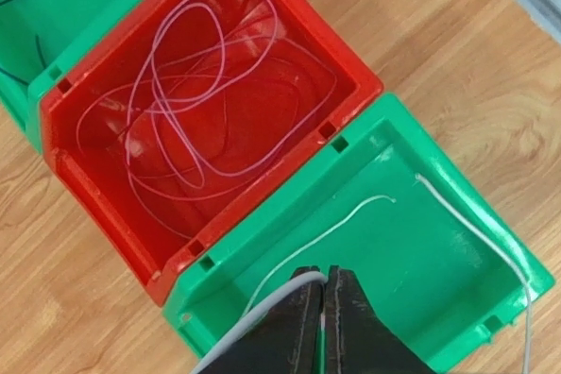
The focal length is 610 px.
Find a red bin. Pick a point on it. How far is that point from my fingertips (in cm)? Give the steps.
Where the fingertips would meet: at (318, 285), depth ≈ 14.9 cm
Red bin: at (221, 83), depth ≈ 38.5 cm
Ahead = object depth - fingertip depth = 38.5 - 14.9 = 23.6 cm
Right of the fingertips ≈ -6.2 cm
Down from the fingertips ≈ -10.0 cm
Total distance = √(ahead² + right² + down²) = √(23.6² + (-6.2)² + (-10.0)²) = 26.4 cm
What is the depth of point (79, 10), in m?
0.40
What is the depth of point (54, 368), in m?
0.40
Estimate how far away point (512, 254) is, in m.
0.28
